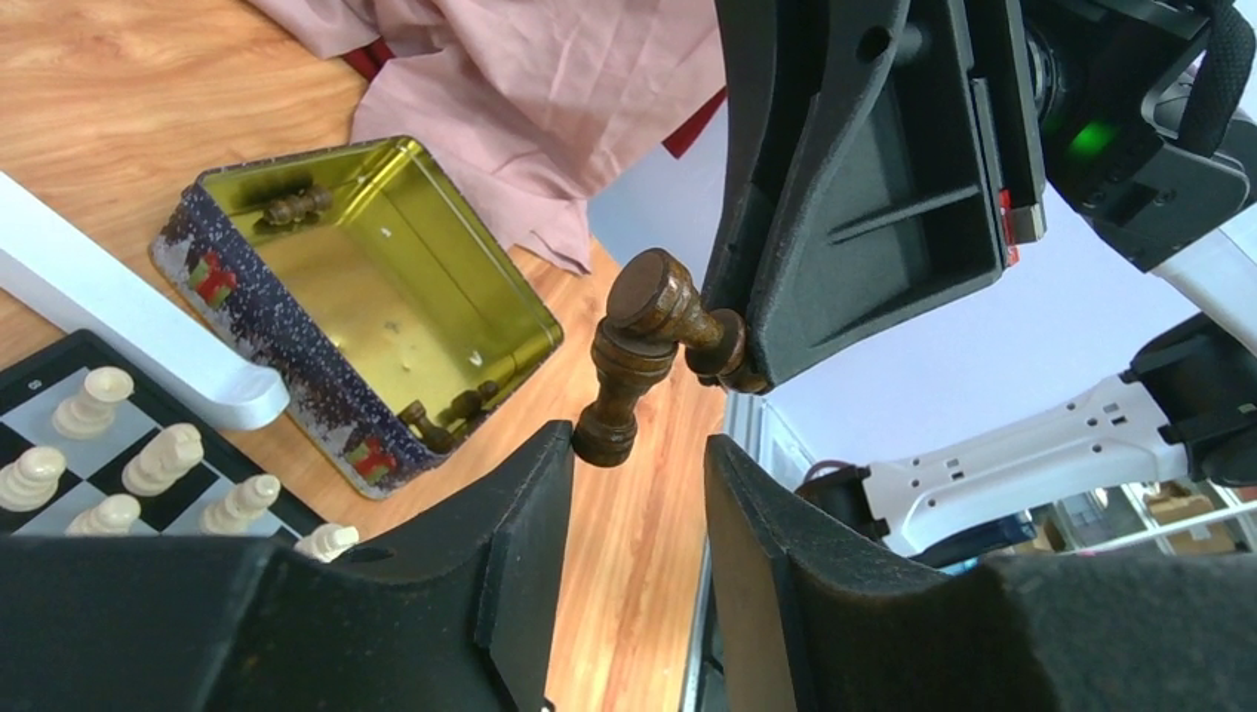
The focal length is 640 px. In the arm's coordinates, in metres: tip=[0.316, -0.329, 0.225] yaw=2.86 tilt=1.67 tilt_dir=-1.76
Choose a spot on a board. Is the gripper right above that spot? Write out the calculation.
Board: pixel (40, 378)
Where the gripper would land: (636, 442)
Error right in the image ≈ -0.119 m
Error up in the image ≈ 0.067 m
Image right, in the arm's axes = (cos(yaw), sin(yaw)) = (cos(2.86), sin(2.86)) = (-0.961, 0.278)
Image up, in the arm's axes = (-sin(yaw), cos(yaw)) = (-0.278, -0.961)
Move = error right × image right + error up × image up = -0.119 × (-0.961, 0.278) + 0.067 × (-0.278, -0.961) = (0.096, -0.097) m
New position = tip + move = (0.316, -0.329) + (0.096, -0.097) = (0.412, -0.426) m
Length of the move = √(0.096² + (-0.097)²) = 0.136 m
Lined up (within 0.02 m)? 0.136 ≥ 0.02, so no
